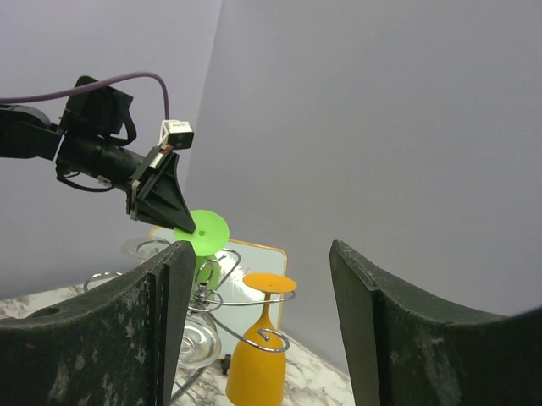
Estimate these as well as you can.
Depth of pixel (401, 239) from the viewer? Around 0.746 m
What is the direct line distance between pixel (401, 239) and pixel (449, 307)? Around 0.720 m
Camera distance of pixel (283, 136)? Around 0.912 m
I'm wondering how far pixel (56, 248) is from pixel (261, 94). Around 0.691 m
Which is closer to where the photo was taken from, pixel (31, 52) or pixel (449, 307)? Pixel (449, 307)
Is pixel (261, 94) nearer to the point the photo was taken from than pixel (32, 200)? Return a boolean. False
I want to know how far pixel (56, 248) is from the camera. Around 0.862 m
